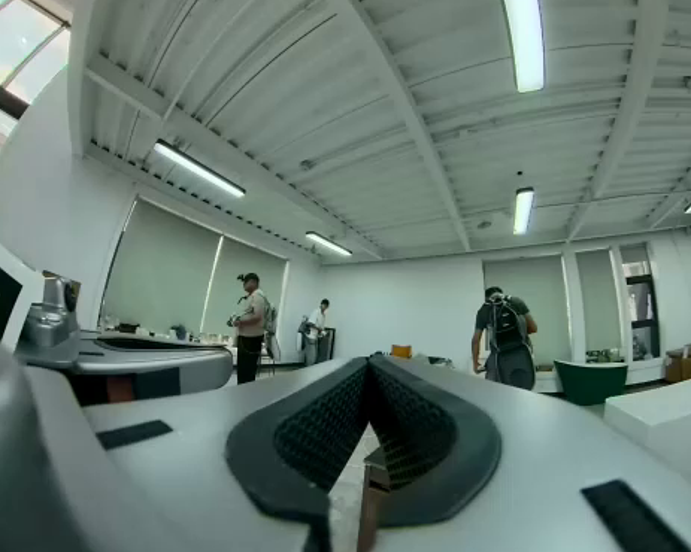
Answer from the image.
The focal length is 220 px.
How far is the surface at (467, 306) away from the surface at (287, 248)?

About 4.2 metres.

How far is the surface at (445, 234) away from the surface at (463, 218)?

About 0.8 metres.

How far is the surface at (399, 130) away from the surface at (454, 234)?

About 2.6 metres.

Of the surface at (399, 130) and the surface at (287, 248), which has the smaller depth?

The surface at (399, 130).

